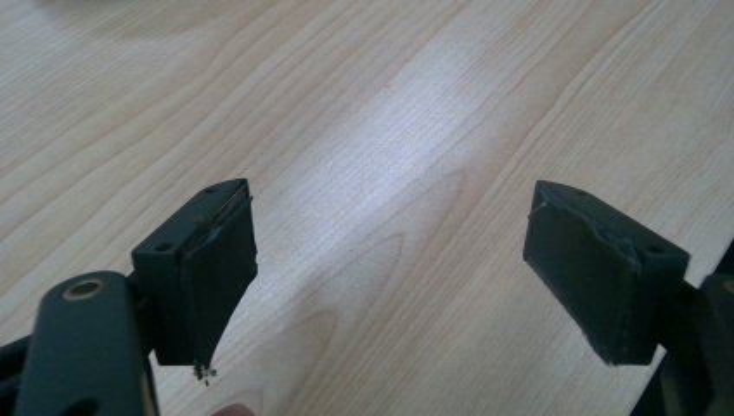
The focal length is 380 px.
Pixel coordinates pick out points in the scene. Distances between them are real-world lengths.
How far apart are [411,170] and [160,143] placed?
0.365ft

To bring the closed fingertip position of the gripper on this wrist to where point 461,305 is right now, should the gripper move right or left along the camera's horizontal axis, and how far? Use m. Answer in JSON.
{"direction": "right", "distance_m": 0.032}

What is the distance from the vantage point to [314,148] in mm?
166

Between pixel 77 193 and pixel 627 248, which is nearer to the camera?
pixel 627 248

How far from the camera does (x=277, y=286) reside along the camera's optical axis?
14.7 cm

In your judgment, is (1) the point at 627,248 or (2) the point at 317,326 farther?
(2) the point at 317,326

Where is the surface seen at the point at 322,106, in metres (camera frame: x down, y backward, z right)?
(-0.047, -0.173, -0.020)

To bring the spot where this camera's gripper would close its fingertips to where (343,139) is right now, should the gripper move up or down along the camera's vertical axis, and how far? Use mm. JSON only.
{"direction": "up", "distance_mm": 26}

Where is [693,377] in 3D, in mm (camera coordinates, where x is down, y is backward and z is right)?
(28, -62, 54)

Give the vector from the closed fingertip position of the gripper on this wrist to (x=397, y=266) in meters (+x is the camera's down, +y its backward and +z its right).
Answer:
(0.028, -0.042, 0.007)

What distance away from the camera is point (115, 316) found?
61 millimetres

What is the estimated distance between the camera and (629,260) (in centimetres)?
6.9

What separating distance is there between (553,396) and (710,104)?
15.6cm

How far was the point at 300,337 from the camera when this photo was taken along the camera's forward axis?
0.141 metres

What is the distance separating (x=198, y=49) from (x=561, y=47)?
0.588ft

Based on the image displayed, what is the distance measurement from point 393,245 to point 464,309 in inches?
1.46

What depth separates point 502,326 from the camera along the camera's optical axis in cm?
14.3

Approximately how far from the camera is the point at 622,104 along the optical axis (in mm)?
176

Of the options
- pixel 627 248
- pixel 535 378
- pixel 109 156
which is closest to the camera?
pixel 627 248

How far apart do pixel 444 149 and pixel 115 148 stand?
5.71 inches

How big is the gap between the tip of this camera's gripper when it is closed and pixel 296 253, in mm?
59

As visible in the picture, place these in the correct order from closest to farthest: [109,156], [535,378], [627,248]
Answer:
1. [627,248]
2. [535,378]
3. [109,156]

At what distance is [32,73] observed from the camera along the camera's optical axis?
176 mm

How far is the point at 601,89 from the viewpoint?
0.178 meters

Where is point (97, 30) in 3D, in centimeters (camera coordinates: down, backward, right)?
(-8.8, -18.5, -13.4)

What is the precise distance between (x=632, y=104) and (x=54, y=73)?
0.274 meters

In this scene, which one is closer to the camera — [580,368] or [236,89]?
[580,368]
